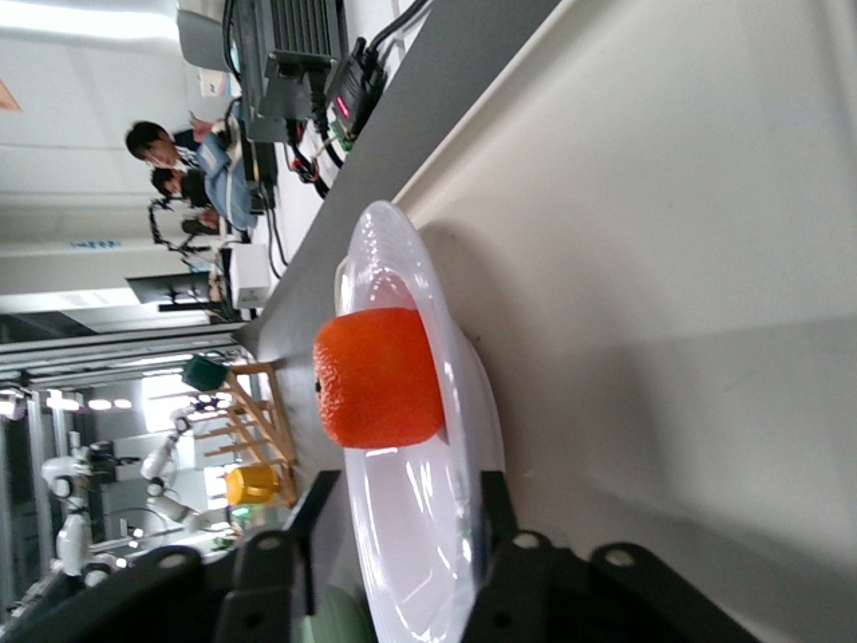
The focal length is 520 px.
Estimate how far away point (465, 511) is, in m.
0.14
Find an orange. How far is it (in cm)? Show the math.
Pixel: (379, 391)
Edge pixels: (364, 311), (387, 446)
Apparent size = √((387 − 364)² + (446 − 311)²) = 137 px
True size ≈ 5.9 cm
Distance from the camera = focal length × true size ÷ apparent size = 520 × 5.9 ÷ 137 = 22.4 cm
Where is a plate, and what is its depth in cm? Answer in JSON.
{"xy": [415, 494], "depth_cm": 28.6}
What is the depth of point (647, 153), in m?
0.14
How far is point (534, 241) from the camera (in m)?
0.18
